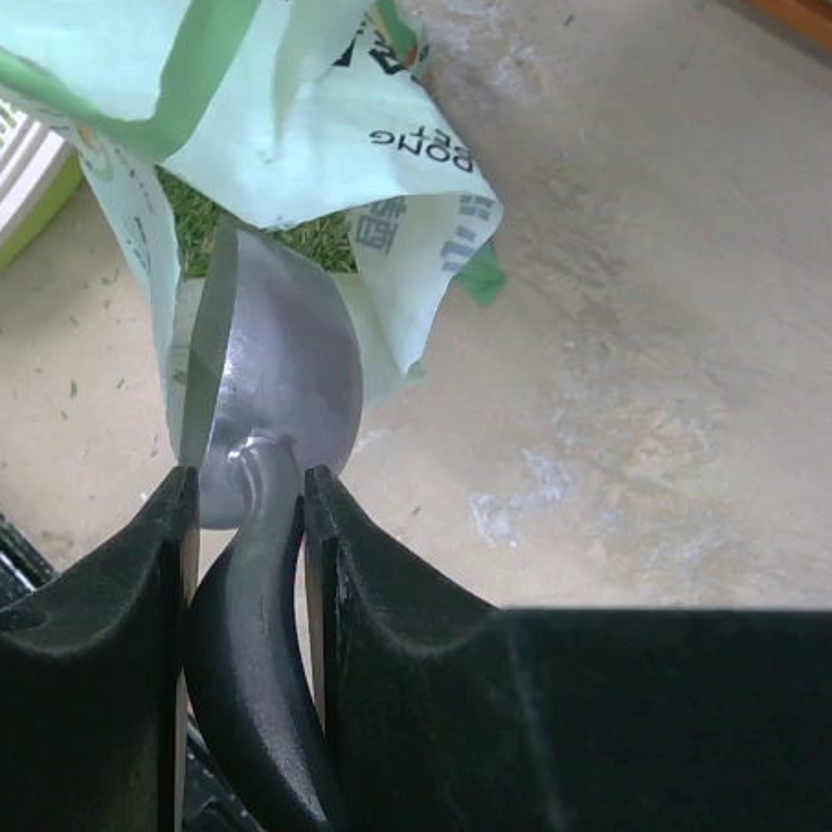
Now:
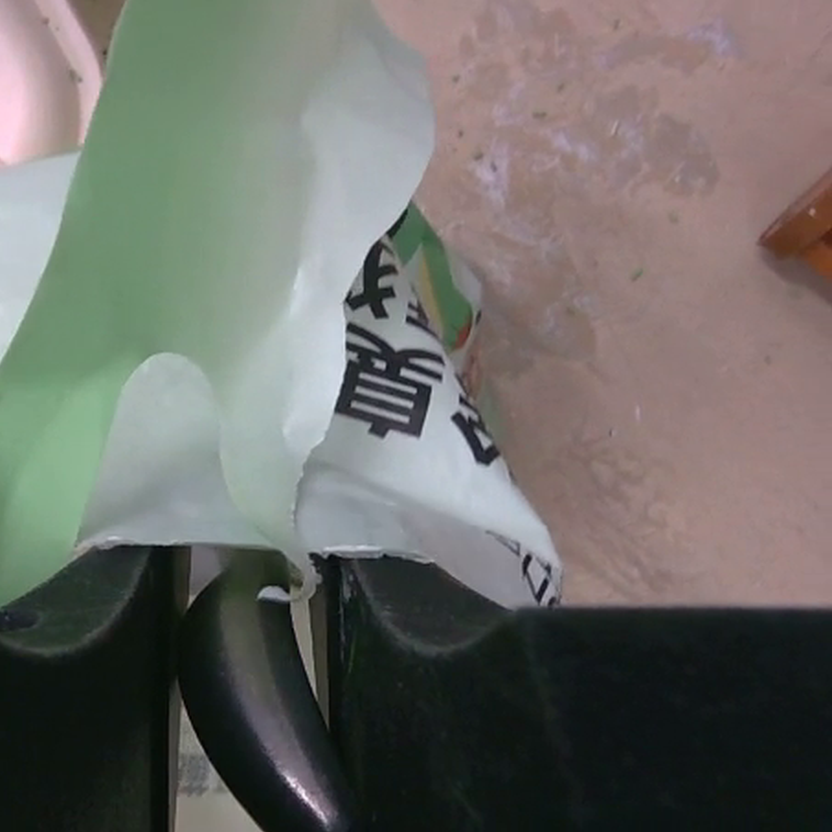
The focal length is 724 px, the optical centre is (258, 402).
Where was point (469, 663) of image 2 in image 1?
on the gripper
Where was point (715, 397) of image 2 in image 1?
[643, 107]
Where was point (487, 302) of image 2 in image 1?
[450, 69]
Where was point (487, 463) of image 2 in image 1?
[392, 71]
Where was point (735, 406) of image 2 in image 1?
[660, 111]
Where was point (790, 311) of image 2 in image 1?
[697, 21]
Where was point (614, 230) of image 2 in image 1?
out of view
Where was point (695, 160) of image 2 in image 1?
out of view
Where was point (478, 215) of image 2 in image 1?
[434, 0]
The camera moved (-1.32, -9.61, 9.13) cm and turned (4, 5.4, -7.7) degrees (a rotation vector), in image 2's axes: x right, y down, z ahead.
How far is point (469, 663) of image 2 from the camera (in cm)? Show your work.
In image 1: it moves with the camera, so can't triangulate
Depth by eye ≈ 4.4 cm
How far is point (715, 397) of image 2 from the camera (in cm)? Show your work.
In image 1: (643, 107)
Lens distortion: small
Corrected for the turn = (643, 107) rotated by (-4, -5.4, 7.7) degrees = (582, 222)
Disparity in y = 222 - 397 = -175 px
Pixels from centre = 222 - 402 = -180 px
Depth = (focal length × move down - pixels from centre × move ahead) / disparity = (724 × (-9.61) - (-180) × 9.13) / (-175) = (-6957.64 - (-1643.4)) / (-175) = -5314.24 / (-175) = 30.4 cm
